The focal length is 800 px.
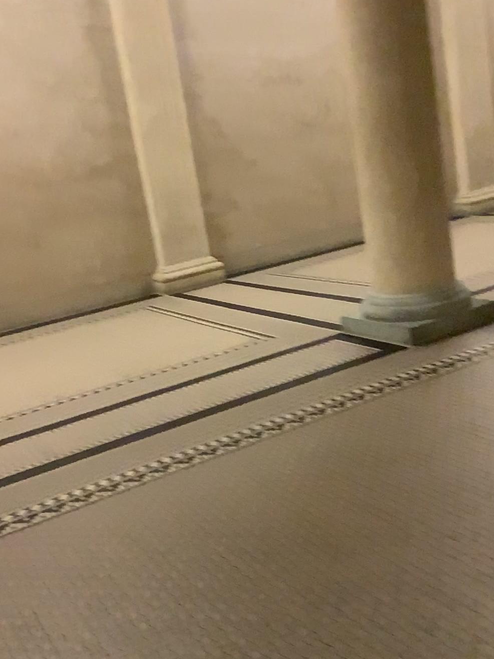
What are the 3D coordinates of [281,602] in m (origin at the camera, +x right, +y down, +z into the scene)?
(0.10, 0.83, 2.46)

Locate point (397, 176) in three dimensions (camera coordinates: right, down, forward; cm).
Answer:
(92, -93, 490)

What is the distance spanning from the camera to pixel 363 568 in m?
2.57

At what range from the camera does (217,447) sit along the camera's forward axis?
148 inches

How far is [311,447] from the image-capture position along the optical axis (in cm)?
358

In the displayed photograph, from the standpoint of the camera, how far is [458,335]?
15.9 ft

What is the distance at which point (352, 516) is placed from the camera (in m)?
2.91

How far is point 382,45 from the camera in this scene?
185 inches

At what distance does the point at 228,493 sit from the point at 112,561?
0.59 m

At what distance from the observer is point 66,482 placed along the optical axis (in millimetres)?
3625

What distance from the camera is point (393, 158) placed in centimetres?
487

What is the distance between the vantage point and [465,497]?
9.56 feet

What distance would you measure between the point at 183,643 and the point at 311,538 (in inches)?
25.5

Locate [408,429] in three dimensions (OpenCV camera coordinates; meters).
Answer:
(0.72, 0.45, 3.60)
